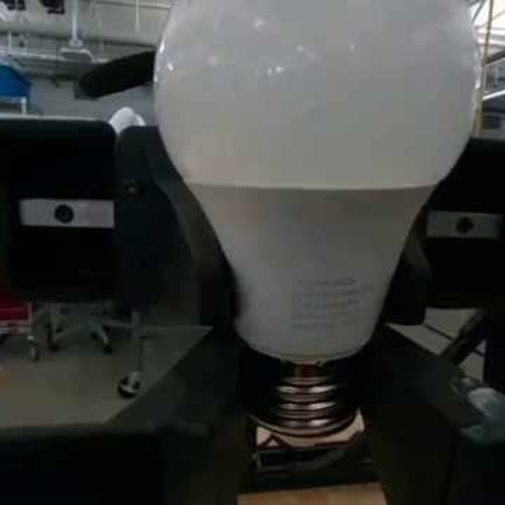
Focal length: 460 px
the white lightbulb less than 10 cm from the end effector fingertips yep
